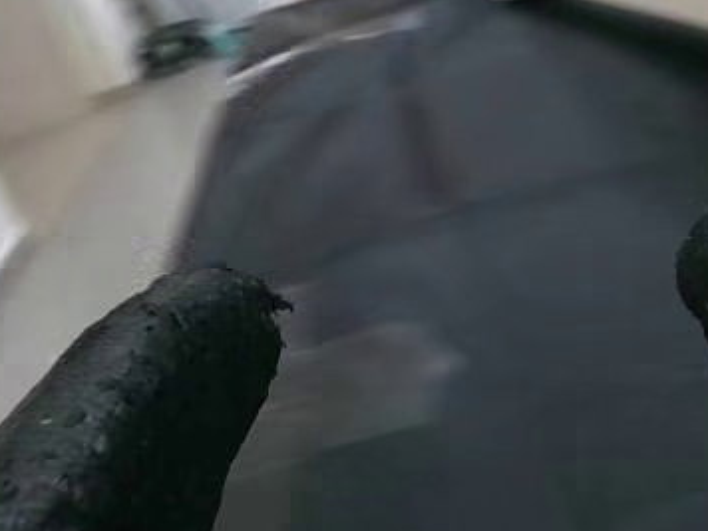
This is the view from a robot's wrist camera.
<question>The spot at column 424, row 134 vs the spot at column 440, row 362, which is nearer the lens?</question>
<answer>the spot at column 440, row 362</answer>
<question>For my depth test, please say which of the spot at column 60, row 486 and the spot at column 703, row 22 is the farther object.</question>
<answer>the spot at column 703, row 22</answer>
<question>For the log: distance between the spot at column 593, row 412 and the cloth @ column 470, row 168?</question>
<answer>approximately 7.1 inches</answer>
